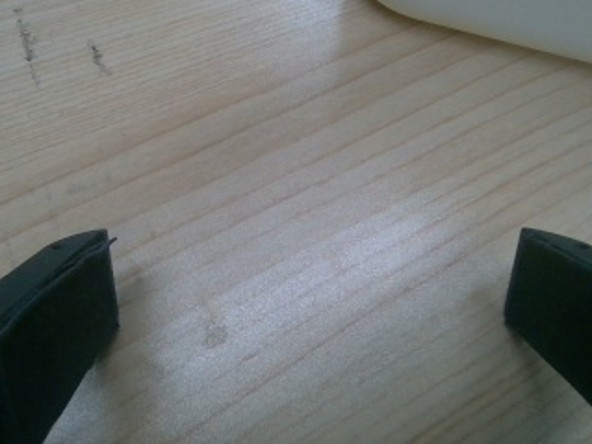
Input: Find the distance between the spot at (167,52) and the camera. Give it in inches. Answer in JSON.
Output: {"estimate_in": 5.3}
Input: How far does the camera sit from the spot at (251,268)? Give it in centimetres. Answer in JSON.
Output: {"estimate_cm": 10.3}
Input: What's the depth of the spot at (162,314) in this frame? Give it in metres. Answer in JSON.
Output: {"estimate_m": 0.097}
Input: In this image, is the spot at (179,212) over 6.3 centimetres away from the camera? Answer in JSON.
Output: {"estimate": true}
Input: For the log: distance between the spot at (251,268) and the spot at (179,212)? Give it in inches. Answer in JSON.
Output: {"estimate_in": 1.0}
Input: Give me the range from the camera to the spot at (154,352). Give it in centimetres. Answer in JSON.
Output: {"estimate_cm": 9.3}
